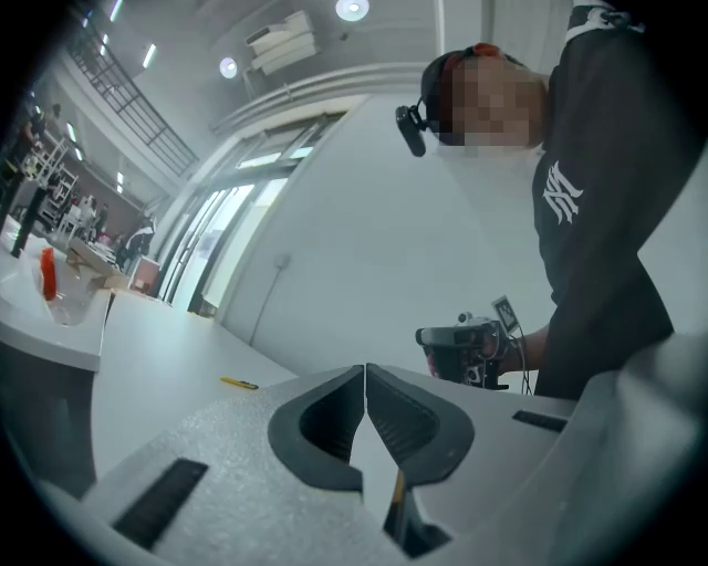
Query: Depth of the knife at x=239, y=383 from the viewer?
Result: Roughly 38.8 cm from the viewpoint.
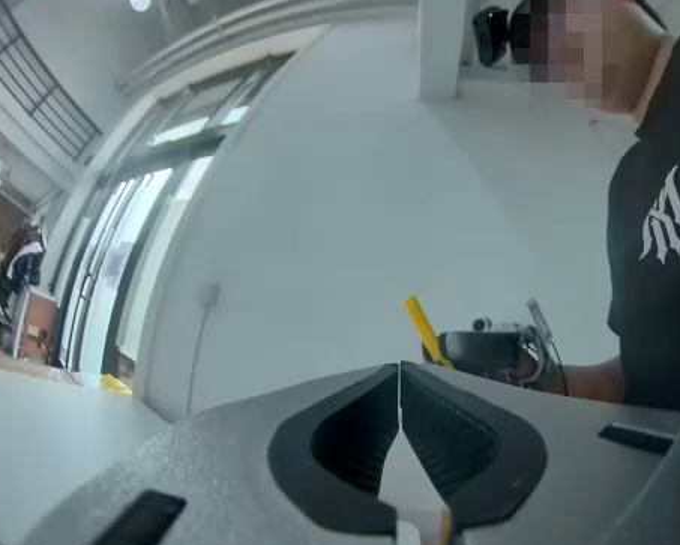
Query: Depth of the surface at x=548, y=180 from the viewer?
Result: Roughly 73.1 cm from the viewpoint.
